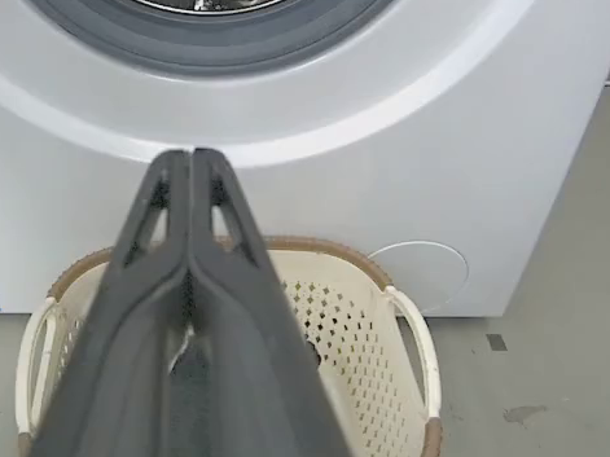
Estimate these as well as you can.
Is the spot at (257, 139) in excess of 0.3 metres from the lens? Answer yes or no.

Yes

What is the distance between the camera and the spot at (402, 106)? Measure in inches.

20.1 inches

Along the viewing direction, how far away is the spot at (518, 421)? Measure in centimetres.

66.8 centimetres

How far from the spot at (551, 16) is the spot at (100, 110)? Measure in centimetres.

35.0 centimetres

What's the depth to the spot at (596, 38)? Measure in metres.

0.476 metres

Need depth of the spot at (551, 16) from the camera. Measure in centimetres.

45.9 centimetres

